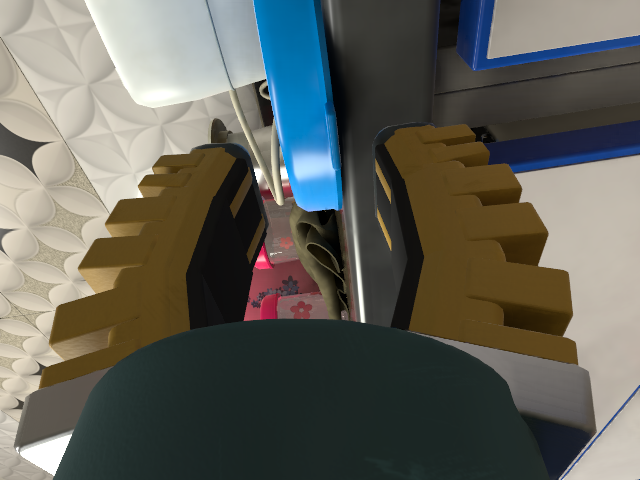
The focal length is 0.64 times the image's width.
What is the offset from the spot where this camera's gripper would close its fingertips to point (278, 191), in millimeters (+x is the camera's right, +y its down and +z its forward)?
(-30, -26, 197)

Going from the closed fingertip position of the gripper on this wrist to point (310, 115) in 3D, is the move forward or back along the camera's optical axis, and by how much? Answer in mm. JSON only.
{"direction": "forward", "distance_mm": 19}

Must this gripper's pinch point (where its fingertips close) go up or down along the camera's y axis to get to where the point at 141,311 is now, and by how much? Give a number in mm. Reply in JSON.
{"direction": "down", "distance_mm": 23}

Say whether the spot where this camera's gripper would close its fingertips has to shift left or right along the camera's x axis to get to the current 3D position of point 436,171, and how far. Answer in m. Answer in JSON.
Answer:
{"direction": "right", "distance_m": 0.027}

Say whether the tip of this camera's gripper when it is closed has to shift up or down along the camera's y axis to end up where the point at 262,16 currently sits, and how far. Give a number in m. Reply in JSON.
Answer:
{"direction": "up", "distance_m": 0.057}

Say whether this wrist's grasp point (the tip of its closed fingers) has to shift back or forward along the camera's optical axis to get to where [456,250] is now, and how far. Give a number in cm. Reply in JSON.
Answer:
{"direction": "back", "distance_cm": 4.3}

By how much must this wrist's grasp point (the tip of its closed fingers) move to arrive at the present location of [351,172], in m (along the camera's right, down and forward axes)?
(0.013, -0.015, 0.042)

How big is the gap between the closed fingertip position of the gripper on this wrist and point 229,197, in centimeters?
2.6

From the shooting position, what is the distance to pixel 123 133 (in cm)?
63.4

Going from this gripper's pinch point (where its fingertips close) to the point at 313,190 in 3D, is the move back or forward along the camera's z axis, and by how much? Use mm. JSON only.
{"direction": "forward", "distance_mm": 46}

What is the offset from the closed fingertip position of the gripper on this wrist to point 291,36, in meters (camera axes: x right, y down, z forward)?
(-0.007, -0.051, 0.008)

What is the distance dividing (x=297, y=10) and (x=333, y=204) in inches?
3.08

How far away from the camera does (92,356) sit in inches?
2.66

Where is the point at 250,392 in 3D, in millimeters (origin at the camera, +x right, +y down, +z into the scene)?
(-7, 15, 41)

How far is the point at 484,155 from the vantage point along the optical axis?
97 mm

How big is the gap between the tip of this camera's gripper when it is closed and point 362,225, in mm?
63

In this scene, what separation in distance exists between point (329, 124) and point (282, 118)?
17mm

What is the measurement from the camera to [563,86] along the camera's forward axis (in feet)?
0.551

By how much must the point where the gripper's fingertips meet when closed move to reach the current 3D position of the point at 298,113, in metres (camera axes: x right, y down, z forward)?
(-0.006, -0.031, 0.018)

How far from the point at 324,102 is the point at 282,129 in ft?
0.057
